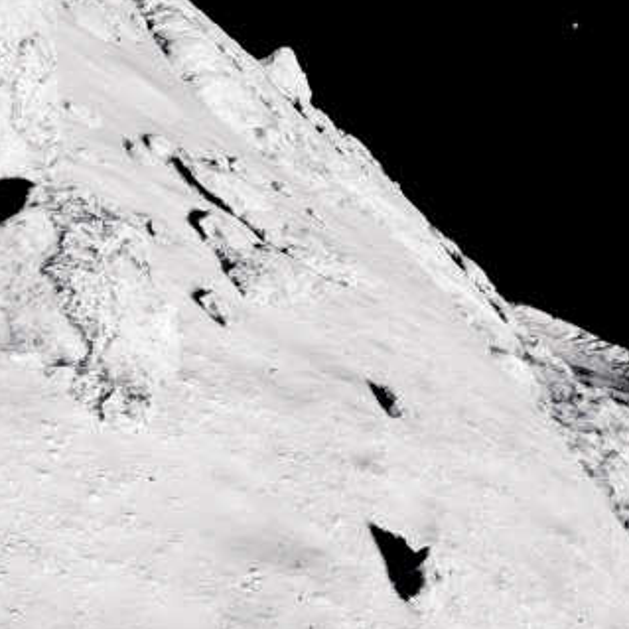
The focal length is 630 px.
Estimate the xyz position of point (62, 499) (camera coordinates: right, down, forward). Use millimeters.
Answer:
(-1739, 1336, 4610)

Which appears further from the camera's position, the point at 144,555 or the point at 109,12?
the point at 109,12

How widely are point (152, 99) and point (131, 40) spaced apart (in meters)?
4.14

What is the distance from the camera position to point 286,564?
521 cm

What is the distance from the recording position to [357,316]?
1200 cm

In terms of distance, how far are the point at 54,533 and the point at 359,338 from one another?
7282 millimetres

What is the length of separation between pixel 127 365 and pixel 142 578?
7.48 feet

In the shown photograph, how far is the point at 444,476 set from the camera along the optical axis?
844cm

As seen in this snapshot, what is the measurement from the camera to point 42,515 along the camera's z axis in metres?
4.40

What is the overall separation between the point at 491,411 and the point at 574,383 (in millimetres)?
6620

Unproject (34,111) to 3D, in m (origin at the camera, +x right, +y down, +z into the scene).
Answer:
(-2.94, -2.08, 8.04)

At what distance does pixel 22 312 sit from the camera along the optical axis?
6.05 meters

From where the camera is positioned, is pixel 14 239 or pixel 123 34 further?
pixel 123 34

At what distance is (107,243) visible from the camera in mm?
6750

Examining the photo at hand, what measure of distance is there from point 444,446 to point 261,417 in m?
3.53

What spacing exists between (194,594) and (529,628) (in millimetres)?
4118

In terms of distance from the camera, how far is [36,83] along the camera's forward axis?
8012 mm

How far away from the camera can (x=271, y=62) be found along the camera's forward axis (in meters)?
42.7

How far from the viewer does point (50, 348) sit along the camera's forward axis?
229 inches

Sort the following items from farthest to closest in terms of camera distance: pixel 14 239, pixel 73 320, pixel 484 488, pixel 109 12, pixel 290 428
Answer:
pixel 109 12, pixel 484 488, pixel 290 428, pixel 14 239, pixel 73 320

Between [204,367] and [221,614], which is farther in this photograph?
[204,367]

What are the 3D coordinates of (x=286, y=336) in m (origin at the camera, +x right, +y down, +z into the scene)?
(-0.34, 0.37, 9.28)

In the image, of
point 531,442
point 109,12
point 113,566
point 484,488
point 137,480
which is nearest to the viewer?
point 113,566
